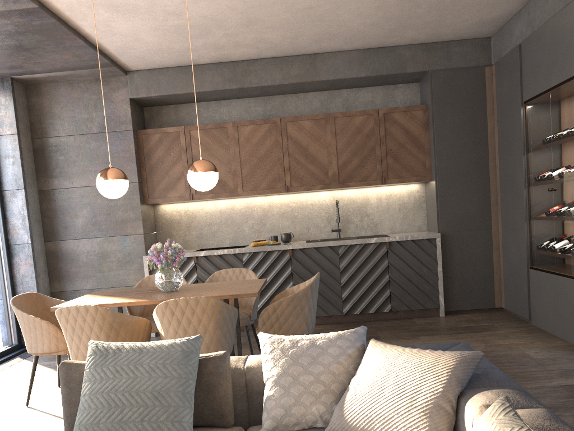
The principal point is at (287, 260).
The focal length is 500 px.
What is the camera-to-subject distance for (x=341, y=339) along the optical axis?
2.24 meters

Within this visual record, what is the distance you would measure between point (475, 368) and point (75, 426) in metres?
1.61

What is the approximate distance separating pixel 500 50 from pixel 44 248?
5.56 metres

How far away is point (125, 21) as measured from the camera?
14.0ft

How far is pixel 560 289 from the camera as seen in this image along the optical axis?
171 inches

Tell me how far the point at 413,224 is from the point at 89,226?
3891mm

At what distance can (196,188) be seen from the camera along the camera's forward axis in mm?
3717

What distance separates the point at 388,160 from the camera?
574 centimetres

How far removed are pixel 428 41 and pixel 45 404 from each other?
514cm

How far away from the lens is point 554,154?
14.2ft

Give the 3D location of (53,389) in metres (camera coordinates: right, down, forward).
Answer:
(-1.95, 1.07, 4.12)

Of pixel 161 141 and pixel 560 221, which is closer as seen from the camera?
pixel 560 221

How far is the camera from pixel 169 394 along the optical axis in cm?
203

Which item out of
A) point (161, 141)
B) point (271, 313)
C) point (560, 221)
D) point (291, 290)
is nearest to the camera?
point (271, 313)

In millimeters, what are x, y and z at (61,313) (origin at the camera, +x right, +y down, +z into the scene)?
(-1393, 328, 3063)

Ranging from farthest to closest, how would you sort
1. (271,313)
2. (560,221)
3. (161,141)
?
(161,141)
(560,221)
(271,313)

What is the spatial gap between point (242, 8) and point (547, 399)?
3788mm

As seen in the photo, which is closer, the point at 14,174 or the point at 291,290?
the point at 291,290

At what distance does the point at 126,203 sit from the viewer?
5.76m

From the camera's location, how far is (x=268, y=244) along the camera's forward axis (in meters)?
5.80

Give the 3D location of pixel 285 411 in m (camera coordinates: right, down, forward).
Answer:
(-0.01, 0.62, 2.06)

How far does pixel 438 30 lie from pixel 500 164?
1.56m
